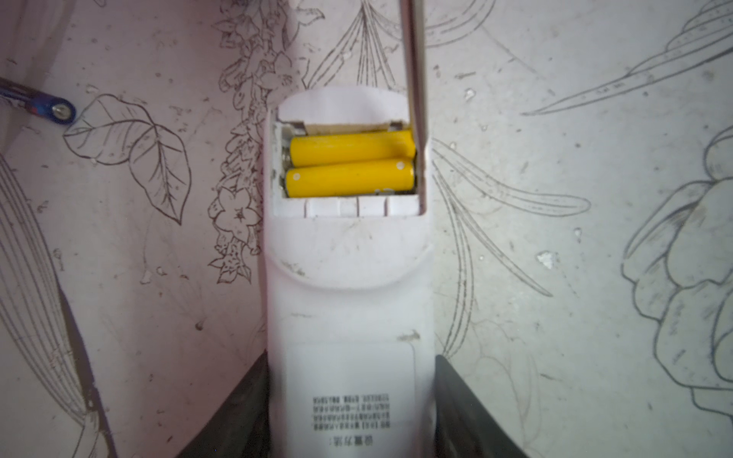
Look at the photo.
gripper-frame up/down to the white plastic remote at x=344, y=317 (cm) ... 2.7 up
